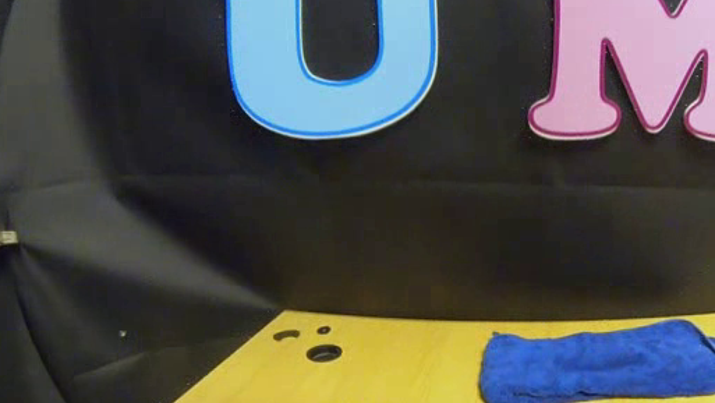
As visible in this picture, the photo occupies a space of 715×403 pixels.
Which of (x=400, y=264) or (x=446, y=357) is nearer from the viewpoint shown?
(x=446, y=357)

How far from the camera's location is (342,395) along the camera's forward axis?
52.0 cm

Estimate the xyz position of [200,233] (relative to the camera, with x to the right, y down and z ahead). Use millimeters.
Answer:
(-266, 57, 714)

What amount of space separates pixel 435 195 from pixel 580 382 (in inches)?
12.78

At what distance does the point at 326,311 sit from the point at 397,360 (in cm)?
17.5

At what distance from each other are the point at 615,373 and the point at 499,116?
38.7 cm

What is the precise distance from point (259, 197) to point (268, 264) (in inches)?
5.11

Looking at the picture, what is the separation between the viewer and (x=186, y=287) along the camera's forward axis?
2.446 ft

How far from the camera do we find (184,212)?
703 millimetres

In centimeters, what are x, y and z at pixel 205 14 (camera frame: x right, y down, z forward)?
(-23.5, -29.8, 57.0)

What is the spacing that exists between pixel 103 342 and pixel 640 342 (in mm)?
890

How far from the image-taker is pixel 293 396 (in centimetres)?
52.5

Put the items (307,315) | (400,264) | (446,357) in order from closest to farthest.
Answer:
(446,357)
(400,264)
(307,315)

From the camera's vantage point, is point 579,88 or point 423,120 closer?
point 579,88

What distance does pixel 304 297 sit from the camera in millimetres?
717

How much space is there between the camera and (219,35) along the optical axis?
0.573 meters

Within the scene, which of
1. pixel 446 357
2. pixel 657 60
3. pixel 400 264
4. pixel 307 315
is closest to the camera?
pixel 657 60

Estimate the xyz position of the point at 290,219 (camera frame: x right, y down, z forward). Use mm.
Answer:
(-100, 29, 655)

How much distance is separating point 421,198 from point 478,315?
0.760 ft

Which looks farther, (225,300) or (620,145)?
(225,300)

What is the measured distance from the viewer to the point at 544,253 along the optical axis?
56.3cm

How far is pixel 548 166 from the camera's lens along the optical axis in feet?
1.694

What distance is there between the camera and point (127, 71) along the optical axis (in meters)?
0.636
